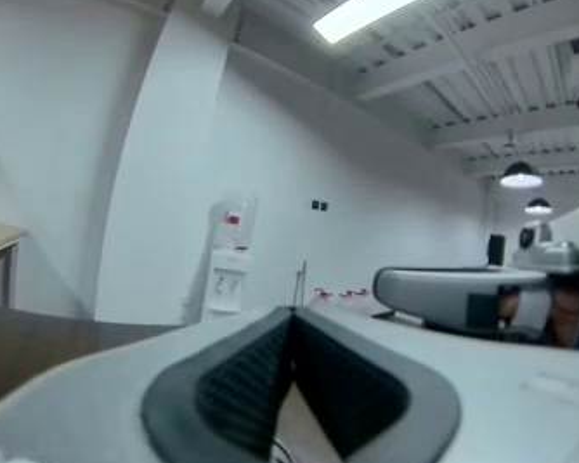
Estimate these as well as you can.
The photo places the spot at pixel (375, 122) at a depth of 9.2 ft.
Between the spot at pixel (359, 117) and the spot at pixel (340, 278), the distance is 5.8 ft.
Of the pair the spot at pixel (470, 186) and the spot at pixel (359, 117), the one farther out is the spot at pixel (470, 186).
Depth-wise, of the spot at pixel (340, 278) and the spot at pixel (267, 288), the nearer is the spot at pixel (267, 288).
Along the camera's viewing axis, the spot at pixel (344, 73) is 7.9 ft out.
